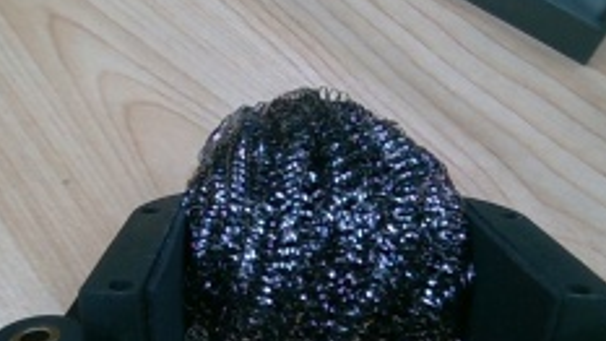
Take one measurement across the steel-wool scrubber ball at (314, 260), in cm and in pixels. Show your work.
True span ≈ 4.3 cm
Edges: (188, 260), (469, 260)
Apparent span = 469 − 188 = 281 px
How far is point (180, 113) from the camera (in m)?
0.159
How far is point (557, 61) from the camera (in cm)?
17.0
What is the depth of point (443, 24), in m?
0.177
